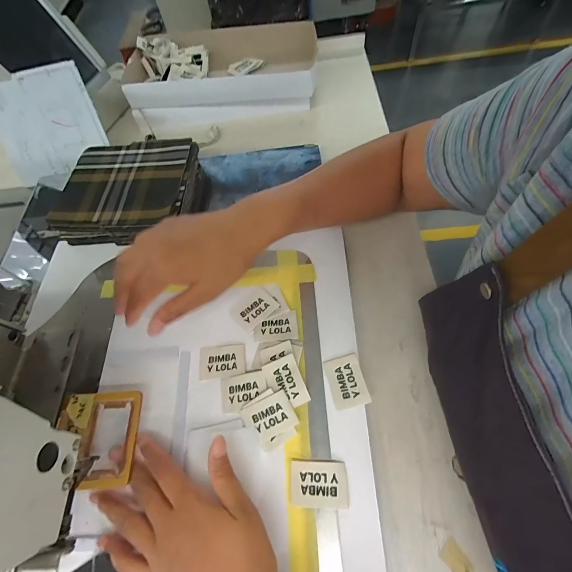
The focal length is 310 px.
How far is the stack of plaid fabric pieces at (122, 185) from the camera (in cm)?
42.6
